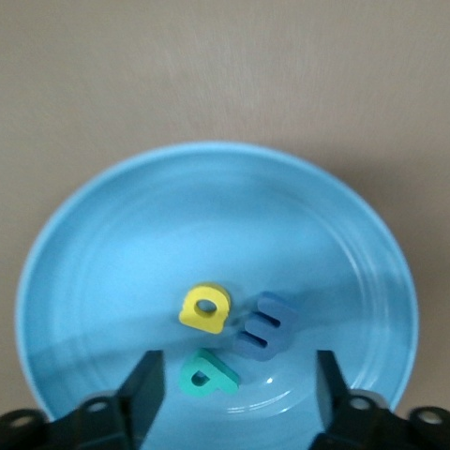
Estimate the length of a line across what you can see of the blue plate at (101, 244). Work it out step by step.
True size ≈ 18.9 cm
Edge pixels: (18, 296), (415, 296)
Apparent size = 415 - 18 = 397 px
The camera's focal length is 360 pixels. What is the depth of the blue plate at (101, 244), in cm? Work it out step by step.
Depth = focal length × true size / apparent size = 360 × 18.9 / 397 = 17.1 cm
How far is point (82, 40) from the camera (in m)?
0.171
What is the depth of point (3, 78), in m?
0.173
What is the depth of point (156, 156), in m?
0.159
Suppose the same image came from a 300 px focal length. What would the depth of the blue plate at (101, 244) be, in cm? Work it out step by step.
Depth = focal length × true size / apparent size = 300 × 18.9 / 397 = 14.3 cm
